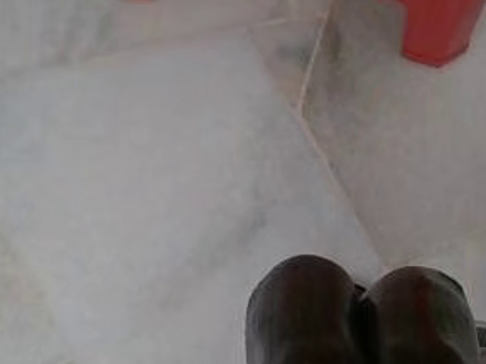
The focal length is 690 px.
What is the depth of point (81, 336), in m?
0.63
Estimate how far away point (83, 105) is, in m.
0.63
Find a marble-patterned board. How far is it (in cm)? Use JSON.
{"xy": [149, 177], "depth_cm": 63.2}
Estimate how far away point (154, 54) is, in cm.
62.9
